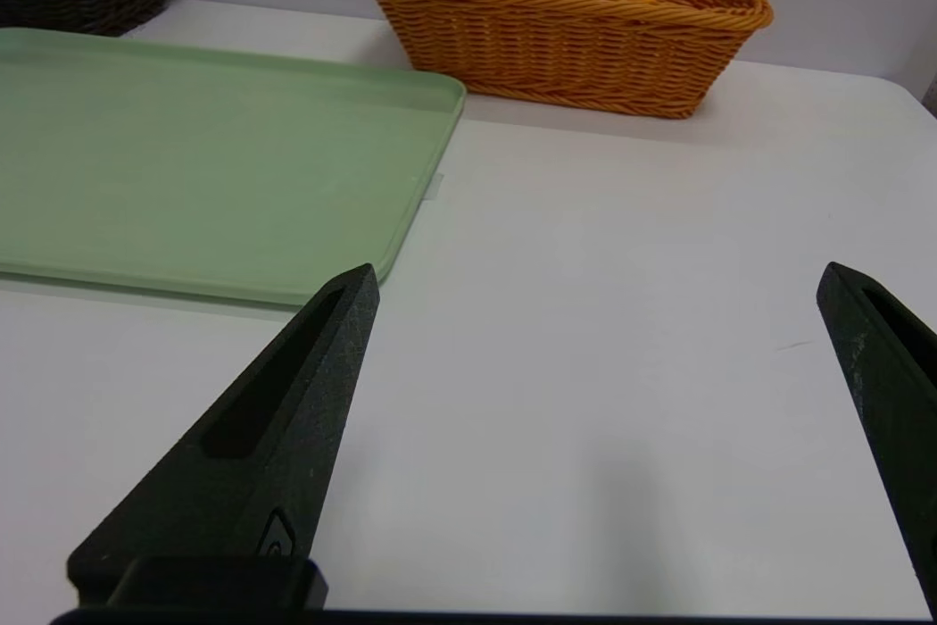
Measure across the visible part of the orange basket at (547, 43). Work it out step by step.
Real size ≈ 24.1 cm
Edges: (405, 50), (737, 50)
Size in pixels = 737 - 405 = 332 px
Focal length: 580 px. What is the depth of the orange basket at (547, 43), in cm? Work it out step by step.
Depth = focal length × real size / size in pixels = 580 × 24.1 / 332 = 42.1 cm
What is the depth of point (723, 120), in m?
0.457
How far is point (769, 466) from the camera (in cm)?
21.8
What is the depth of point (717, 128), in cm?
44.4
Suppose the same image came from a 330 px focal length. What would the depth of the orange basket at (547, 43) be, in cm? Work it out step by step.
Depth = focal length × real size / size in pixels = 330 × 24.1 / 332 = 24.0 cm
